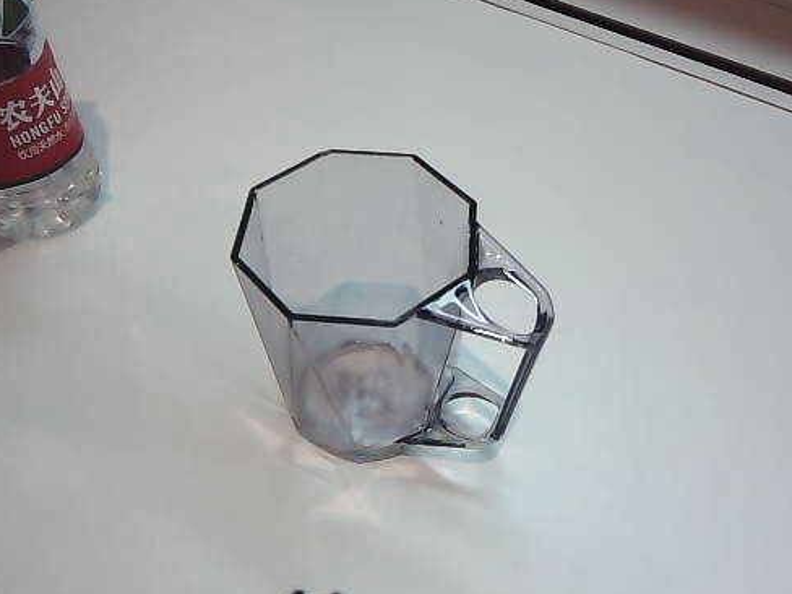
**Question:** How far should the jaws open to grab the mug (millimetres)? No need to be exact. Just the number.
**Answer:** 88

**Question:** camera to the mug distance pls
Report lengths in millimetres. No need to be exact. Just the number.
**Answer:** 288

